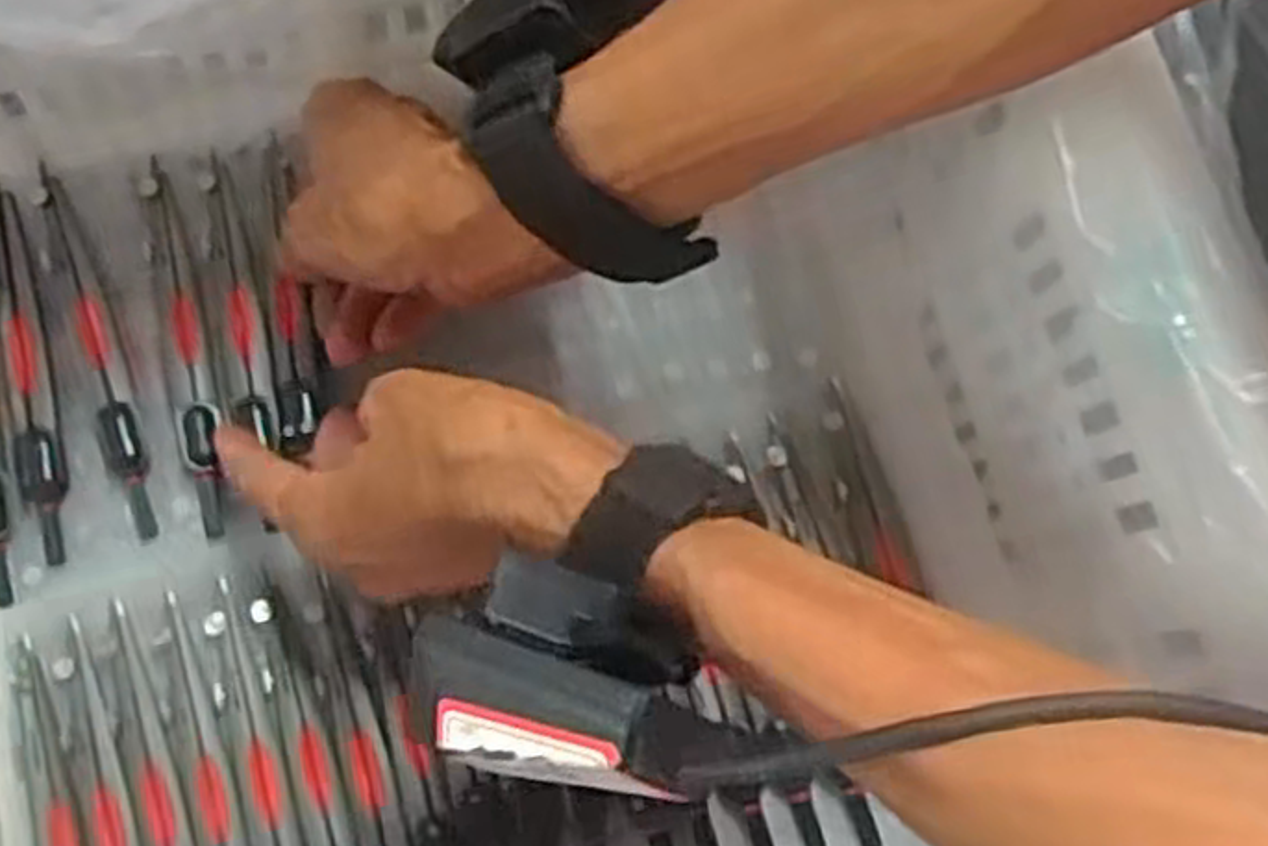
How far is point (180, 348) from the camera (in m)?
0.42
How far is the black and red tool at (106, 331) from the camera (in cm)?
42.7
